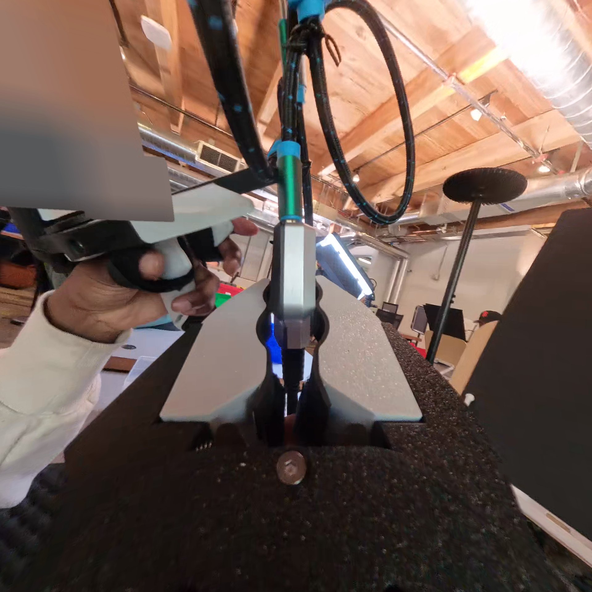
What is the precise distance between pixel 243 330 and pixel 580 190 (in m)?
3.682

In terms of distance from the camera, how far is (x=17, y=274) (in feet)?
9.365

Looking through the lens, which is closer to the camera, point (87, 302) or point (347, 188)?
point (347, 188)

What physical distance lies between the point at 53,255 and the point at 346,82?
371.4 cm

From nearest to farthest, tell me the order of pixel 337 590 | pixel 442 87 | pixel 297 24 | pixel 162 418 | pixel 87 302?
pixel 337 590, pixel 162 418, pixel 297 24, pixel 87 302, pixel 442 87

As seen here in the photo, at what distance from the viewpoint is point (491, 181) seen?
4.475 ft

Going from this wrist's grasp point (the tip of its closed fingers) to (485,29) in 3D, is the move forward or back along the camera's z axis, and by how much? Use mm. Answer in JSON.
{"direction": "forward", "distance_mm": 1208}

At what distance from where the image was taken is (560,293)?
0.373 meters

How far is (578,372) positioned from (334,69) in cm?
357.1

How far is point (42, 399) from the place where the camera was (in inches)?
7.14

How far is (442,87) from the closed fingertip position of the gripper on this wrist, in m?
3.024

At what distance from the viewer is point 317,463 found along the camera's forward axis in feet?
0.166

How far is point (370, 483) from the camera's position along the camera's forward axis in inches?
1.89

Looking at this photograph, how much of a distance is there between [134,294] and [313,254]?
14.3 centimetres

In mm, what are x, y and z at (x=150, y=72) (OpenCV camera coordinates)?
(-2105, -3217, 3581)

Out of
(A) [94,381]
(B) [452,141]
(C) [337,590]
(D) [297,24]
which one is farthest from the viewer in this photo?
(B) [452,141]

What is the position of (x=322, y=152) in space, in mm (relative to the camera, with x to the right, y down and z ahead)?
(462, -2539, 4403)

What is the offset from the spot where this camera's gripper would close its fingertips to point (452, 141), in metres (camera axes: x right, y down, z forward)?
(2.076, -2.030, 3.142)

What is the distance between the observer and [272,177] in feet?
0.355

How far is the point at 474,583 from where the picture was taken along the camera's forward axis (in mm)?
37

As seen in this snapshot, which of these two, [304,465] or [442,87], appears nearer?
[304,465]

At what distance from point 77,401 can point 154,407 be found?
0.632 ft

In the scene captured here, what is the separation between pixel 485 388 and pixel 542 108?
12.059ft

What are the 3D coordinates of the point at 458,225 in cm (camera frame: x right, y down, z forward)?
(271.7, -117.4, 415.7)

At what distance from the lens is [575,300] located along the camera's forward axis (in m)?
0.354

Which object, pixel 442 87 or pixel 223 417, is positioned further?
pixel 442 87

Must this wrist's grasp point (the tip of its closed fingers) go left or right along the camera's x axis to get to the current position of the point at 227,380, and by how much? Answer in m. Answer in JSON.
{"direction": "left", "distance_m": 0.018}
